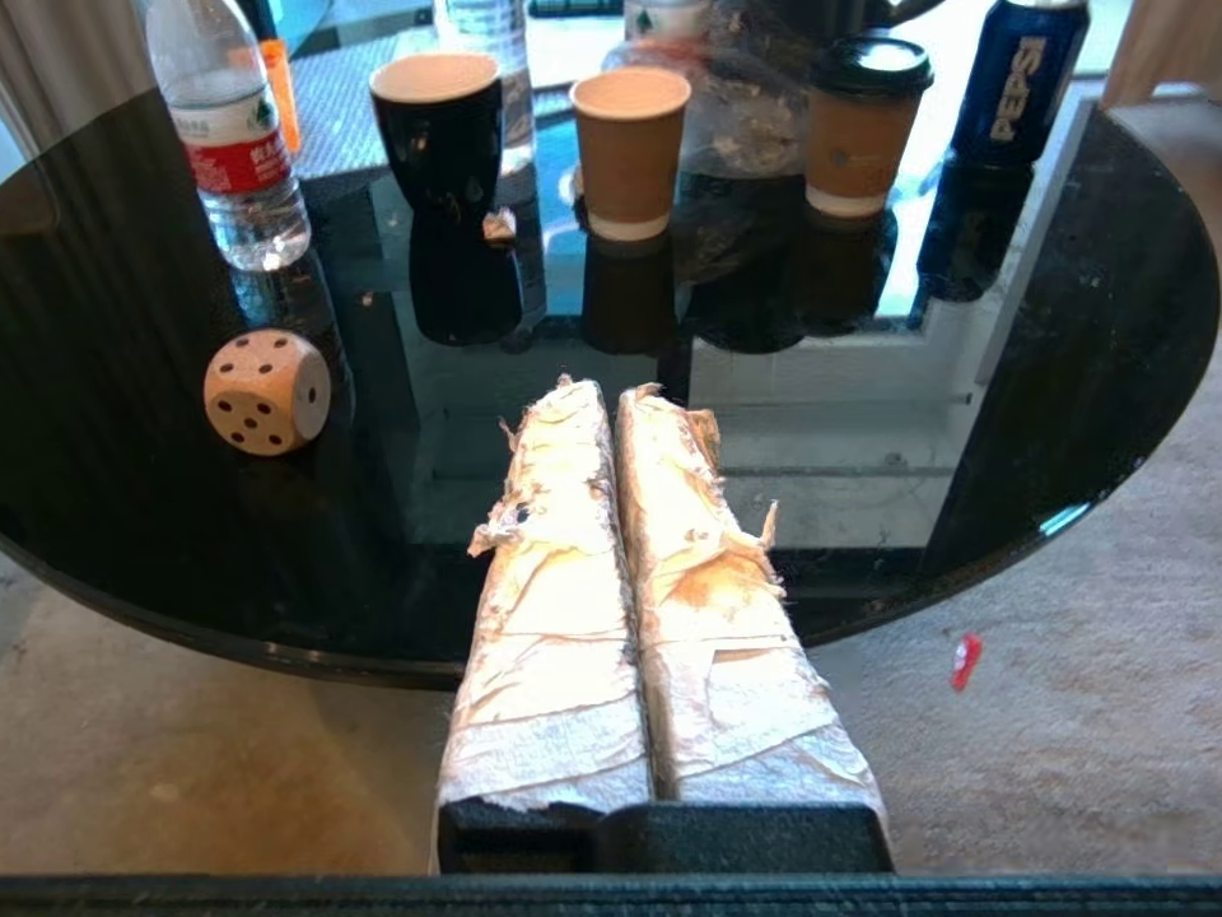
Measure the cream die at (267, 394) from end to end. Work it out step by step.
True size: about 6.9 cm
Edges: (267, 329), (267, 456)
Size in the image = 456 - 329 = 127 px
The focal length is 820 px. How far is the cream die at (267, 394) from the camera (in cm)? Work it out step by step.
Distance = focal length * true size / size in the image = 820 * 6.9 / 127 = 44.6 cm
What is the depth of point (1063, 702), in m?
0.768
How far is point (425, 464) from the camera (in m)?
0.439
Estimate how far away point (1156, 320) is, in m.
0.488
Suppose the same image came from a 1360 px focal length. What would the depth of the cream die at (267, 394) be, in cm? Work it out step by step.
Distance = focal length * true size / size in the image = 1360 * 6.9 / 127 = 73.9 cm
